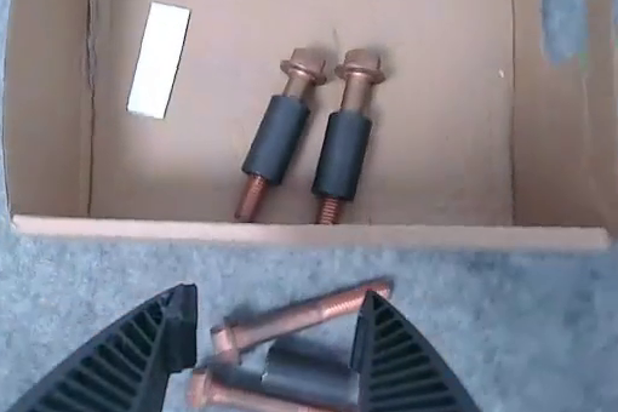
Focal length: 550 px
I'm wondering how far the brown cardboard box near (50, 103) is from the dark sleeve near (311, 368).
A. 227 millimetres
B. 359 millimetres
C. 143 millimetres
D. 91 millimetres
C. 143 millimetres
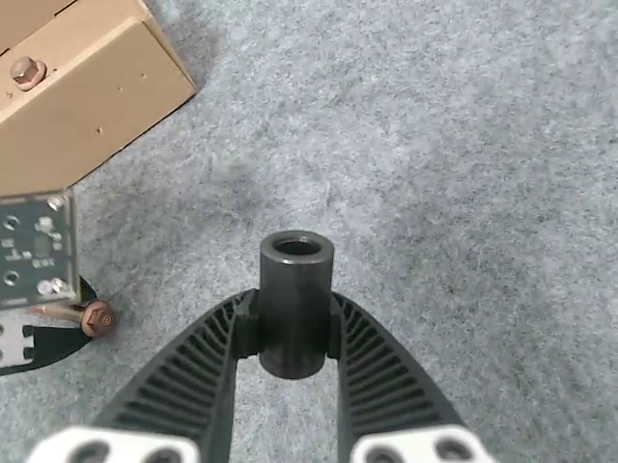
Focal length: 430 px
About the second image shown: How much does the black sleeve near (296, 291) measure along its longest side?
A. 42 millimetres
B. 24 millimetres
A. 42 millimetres
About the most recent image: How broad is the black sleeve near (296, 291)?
20 millimetres
